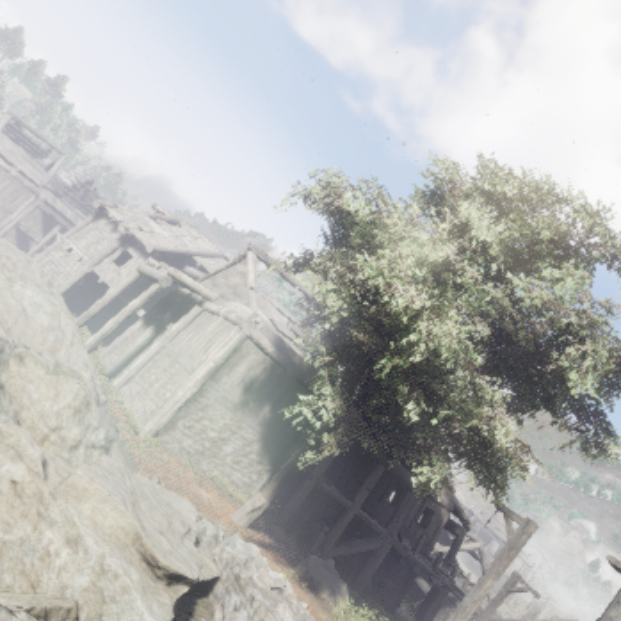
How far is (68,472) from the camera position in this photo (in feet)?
30.3

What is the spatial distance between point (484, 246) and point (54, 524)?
12.2m

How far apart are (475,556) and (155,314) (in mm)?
30196

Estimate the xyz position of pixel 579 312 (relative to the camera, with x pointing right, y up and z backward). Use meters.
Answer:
(6.31, -0.02, -12.80)

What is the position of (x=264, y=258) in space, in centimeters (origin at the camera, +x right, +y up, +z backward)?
(-198, 242, -2619)

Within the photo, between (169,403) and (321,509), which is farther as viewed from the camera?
(321,509)

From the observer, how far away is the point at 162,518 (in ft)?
31.4

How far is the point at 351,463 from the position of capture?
24615 mm

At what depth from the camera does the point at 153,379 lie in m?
23.1

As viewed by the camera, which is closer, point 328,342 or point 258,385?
point 328,342

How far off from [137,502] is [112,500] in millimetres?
1141

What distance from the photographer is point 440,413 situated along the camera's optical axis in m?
12.0

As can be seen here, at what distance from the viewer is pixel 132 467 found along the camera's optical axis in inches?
513

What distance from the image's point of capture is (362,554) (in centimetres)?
2559

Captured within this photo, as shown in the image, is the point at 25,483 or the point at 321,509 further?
the point at 321,509

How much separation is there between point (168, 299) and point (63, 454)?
1963 centimetres

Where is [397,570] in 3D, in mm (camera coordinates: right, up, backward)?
(4172, -11927, -26805)

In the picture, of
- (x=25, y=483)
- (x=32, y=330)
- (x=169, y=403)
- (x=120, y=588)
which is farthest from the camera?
(x=169, y=403)

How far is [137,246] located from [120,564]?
90.0 feet

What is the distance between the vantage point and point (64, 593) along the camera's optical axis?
7164 millimetres

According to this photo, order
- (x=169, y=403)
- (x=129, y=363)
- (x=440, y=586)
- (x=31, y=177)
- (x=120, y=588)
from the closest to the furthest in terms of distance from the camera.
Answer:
(x=120, y=588) → (x=169, y=403) → (x=440, y=586) → (x=129, y=363) → (x=31, y=177)

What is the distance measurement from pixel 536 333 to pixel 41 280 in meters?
16.9

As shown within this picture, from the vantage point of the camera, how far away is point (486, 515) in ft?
203
